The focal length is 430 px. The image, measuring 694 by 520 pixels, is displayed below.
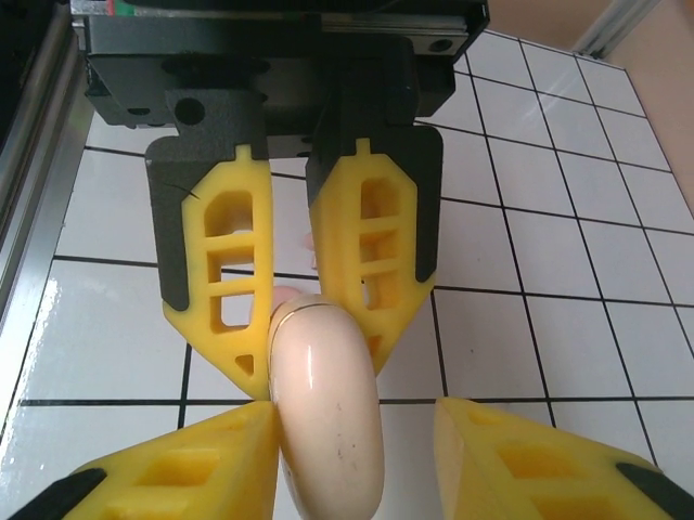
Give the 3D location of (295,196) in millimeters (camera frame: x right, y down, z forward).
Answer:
(-46, -61, 385)

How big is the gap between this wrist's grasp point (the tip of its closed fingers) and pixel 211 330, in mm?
40

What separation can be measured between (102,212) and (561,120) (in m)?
0.545

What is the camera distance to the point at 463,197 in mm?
447

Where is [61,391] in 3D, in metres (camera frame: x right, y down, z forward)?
(-0.181, 0.081, 0.269)

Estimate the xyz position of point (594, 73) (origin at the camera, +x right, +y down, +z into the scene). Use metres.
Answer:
(0.374, -0.289, 0.640)

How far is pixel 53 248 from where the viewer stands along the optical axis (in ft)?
1.003

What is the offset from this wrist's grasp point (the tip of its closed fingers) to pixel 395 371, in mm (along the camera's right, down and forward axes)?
(37, 51, 249)

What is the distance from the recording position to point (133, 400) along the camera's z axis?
11.00 inches

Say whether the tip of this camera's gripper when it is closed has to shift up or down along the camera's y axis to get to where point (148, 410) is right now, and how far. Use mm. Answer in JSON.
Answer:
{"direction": "down", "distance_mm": 61}

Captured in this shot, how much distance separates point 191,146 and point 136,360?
0.804ft

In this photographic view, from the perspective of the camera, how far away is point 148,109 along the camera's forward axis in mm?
109

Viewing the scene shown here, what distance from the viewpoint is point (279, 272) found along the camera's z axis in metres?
0.348

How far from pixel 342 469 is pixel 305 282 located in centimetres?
27.4

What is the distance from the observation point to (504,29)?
68.1 centimetres

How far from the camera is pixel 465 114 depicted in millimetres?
506

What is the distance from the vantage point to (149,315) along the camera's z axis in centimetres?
30.5

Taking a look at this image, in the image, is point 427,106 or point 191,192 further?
point 427,106

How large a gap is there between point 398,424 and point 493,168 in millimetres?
305

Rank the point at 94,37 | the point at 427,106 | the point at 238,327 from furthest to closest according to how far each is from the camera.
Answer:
the point at 427,106 > the point at 238,327 > the point at 94,37

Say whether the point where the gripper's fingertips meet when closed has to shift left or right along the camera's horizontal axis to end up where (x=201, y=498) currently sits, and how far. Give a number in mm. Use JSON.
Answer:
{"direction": "left", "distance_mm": 21}

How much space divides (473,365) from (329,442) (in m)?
0.309

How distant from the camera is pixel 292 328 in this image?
0.300ft

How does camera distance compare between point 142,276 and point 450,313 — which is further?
point 450,313

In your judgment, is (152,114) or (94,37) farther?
(152,114)

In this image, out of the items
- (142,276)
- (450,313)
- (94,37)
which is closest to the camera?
(94,37)

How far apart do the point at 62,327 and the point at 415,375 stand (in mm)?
259
